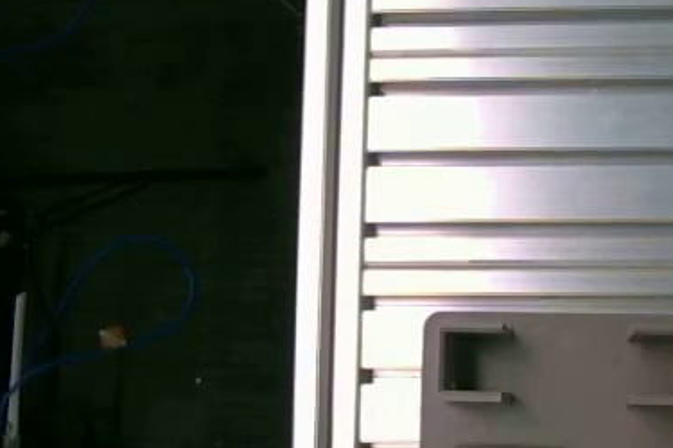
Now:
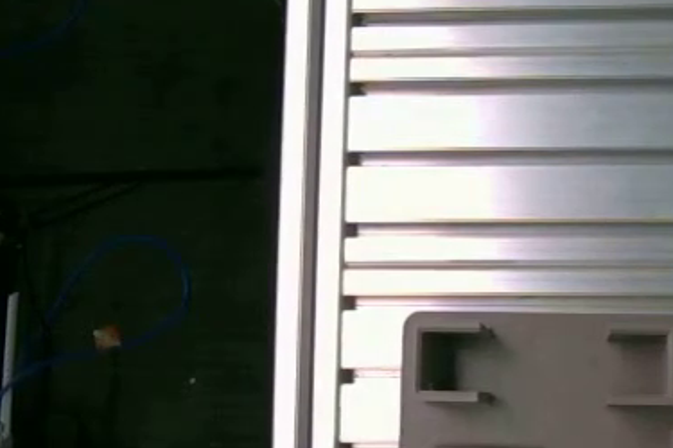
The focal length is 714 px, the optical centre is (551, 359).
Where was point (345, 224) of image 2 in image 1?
[365, 225]
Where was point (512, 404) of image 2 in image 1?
[533, 404]
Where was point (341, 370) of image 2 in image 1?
[361, 370]
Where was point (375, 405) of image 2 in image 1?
[394, 406]
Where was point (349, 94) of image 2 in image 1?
[368, 94]
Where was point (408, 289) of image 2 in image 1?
[427, 289]
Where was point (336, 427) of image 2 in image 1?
[356, 427]
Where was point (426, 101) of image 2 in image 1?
[445, 101]
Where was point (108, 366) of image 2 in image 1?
[114, 366]
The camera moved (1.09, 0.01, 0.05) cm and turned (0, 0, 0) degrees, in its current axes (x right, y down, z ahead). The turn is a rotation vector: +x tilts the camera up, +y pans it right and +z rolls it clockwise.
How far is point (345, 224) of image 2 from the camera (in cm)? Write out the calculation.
Same point in image 1: (365, 225)
Lens distortion: small
Without the rotation = (365, 225) rotated by (0, 0, 0) degrees = (365, 225)
Disparity in x = 365 - 345 = 20 px
Pixels from centre = 365 - 551 = -186 px
Depth = (focal length × move right - pixels from centre × move ahead) / disparity = (714 × 1.09 - (-186) × 0.05) / 20 = (778.26 - (-9.3)) / 20 = 787.56 / 20 = 39.4 cm
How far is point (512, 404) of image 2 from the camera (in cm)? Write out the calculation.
Same point in image 1: (533, 404)
Lens distortion: small
Without the rotation = (533, 404) rotated by (0, 0, 0) degrees = (533, 404)
Disparity in x = 533 - 512 = 21 px
Pixels from centre = 533 - 551 = -18 px
Depth = (focal length × move right - pixels from centre × move ahead) / disparity = (714 × 1.09 - (-18) × 0.05) / 21 = (778.26 - (-0.9)) / 21 = 779.16 / 21 = 37.1 cm
